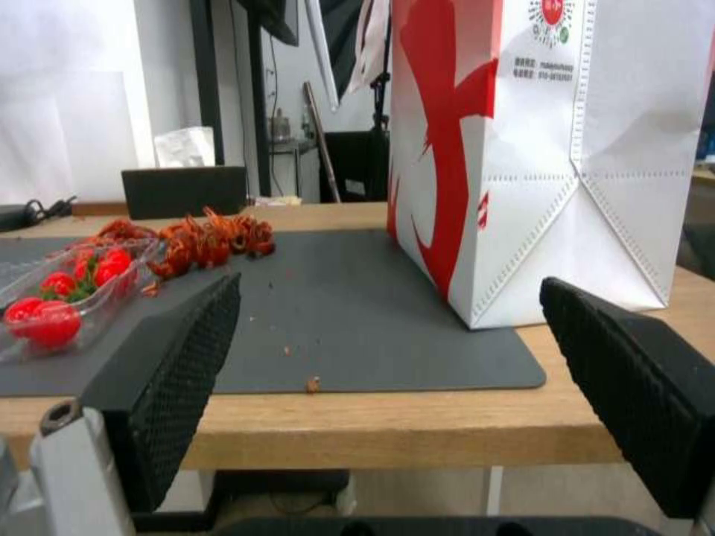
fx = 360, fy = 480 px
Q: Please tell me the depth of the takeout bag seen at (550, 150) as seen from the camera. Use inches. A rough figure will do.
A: 11
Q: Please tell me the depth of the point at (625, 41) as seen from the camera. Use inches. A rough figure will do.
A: 11
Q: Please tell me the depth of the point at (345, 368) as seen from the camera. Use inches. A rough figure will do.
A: 11
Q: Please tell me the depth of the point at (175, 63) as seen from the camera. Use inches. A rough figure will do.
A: 35
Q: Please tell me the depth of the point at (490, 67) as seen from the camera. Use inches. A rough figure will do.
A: 10
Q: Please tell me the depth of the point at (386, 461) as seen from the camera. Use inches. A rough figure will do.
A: 9
